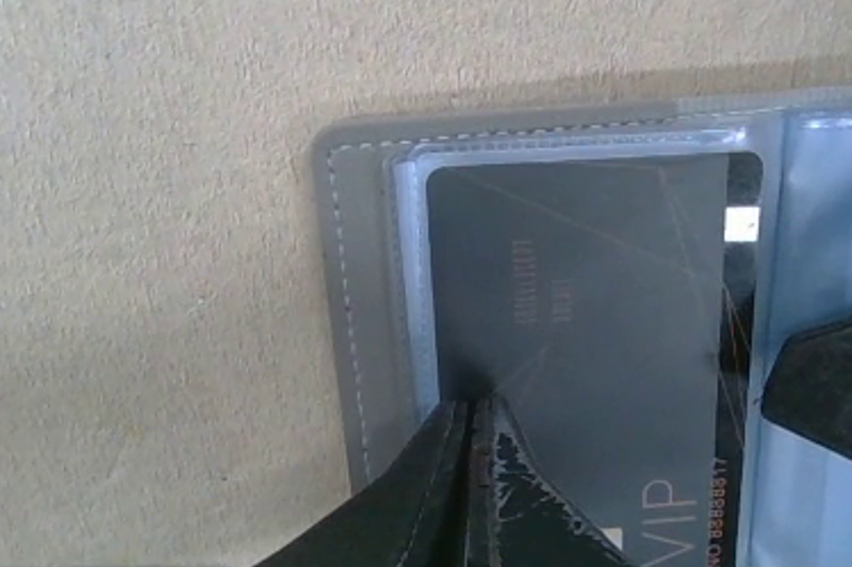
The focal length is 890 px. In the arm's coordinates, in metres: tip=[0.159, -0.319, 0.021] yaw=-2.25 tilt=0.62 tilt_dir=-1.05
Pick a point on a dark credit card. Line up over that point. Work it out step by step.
Dark credit card: pixel (595, 278)
Going straight down, the gripper lands at: (457, 393)
Error right in the picture ≈ 0.022 m
Error up in the picture ≈ 0.022 m
Picture right, in the arm's axes = (cos(yaw), sin(yaw)) = (cos(-2.25), sin(-2.25)) = (-0.628, -0.778)
Picture up, in the arm's axes = (-sin(yaw), cos(yaw)) = (0.778, -0.628)
Move = error right × picture right + error up × picture up = 0.022 × (-0.628, -0.778) + 0.022 × (0.778, -0.628) = (0.003, -0.031) m
New position = tip + move = (0.159, -0.319) + (0.003, -0.031) = (0.162, -0.350) m
Length of the move = √(0.003² + (-0.031)²) = 0.031 m
Already lined up (within 0.02 m)? 0.031 ≥ 0.02, so no
